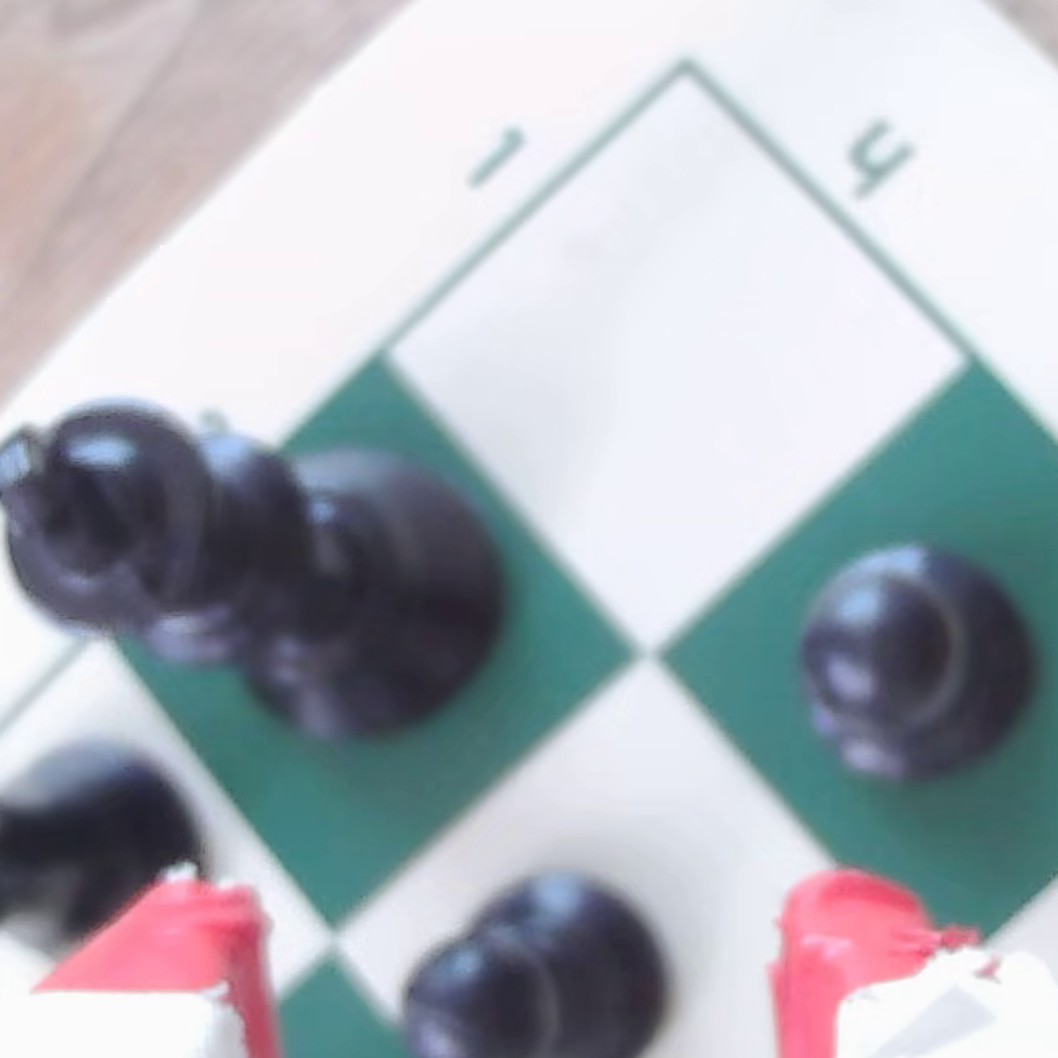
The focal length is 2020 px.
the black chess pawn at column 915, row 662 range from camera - 145 mm
